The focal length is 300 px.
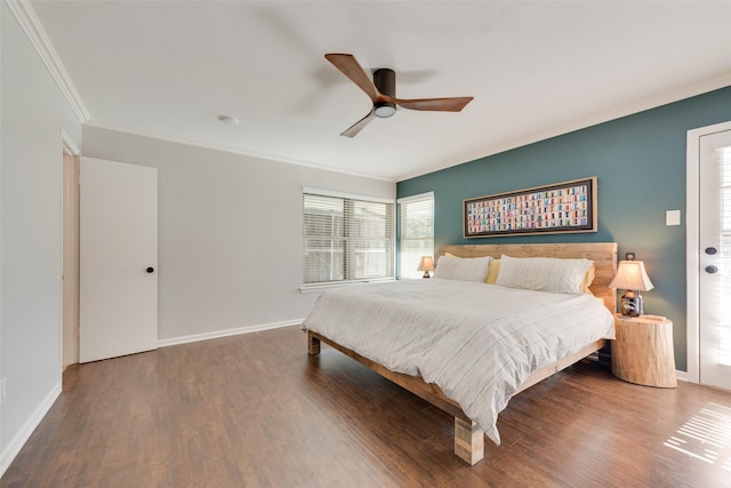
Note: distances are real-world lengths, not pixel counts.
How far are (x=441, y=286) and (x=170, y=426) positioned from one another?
8.33 ft

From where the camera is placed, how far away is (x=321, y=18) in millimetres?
1732

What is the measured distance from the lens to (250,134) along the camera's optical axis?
3467 millimetres

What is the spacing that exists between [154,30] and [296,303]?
3436mm

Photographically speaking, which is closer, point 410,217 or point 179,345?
point 179,345

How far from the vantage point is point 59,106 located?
92.8 inches

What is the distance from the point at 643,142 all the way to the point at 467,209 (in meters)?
1.97

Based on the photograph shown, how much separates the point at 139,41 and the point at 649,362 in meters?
4.35

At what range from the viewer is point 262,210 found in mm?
4176

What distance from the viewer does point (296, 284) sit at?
14.7 ft

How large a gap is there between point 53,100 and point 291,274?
9.64 feet

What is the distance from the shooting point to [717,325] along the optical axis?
239cm

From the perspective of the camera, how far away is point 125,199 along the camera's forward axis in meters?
3.15

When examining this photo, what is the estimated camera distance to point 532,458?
5.19 ft

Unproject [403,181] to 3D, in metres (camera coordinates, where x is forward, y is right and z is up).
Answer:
(5.57, 0.70, 1.16)

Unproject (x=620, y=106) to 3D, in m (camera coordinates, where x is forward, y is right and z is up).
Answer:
(2.84, 2.39, 1.28)

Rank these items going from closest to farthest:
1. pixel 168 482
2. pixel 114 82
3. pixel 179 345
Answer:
pixel 168 482
pixel 114 82
pixel 179 345

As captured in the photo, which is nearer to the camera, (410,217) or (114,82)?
(114,82)

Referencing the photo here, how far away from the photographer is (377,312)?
7.74 feet

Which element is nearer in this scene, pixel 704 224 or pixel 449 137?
pixel 704 224

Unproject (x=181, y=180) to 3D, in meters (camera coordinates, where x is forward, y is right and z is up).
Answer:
(3.60, -2.19, 0.76)

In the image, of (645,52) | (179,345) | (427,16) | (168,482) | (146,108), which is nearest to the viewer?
(168,482)

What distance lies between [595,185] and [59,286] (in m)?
4.81
